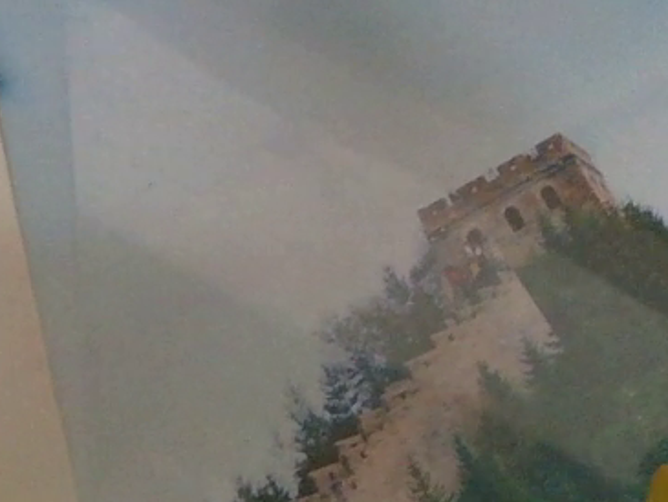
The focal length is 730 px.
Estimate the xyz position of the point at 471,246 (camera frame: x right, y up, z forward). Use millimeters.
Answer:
(27, 1, 143)

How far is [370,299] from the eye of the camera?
0.14 meters

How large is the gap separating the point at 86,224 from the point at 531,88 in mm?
94

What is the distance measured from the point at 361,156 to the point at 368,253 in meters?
0.02

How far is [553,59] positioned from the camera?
6.12 inches

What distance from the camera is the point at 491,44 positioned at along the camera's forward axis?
15.2 centimetres

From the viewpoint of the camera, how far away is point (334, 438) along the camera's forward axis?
0.13 metres

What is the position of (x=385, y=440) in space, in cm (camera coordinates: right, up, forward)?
(0.9, -3.4, 13.2)

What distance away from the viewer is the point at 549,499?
140 mm

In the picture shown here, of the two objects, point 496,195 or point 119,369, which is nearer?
point 119,369

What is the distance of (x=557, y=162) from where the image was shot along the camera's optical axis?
0.15 meters

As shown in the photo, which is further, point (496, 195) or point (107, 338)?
point (496, 195)

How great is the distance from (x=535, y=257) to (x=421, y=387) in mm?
36

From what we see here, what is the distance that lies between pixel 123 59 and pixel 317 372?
0.07 metres

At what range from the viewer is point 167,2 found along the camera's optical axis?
13.3 cm

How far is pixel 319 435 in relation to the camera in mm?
129

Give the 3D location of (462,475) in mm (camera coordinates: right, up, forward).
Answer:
(23, -41, 135)

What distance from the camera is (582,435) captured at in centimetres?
14.4

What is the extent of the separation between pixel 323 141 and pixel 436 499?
6.9 cm
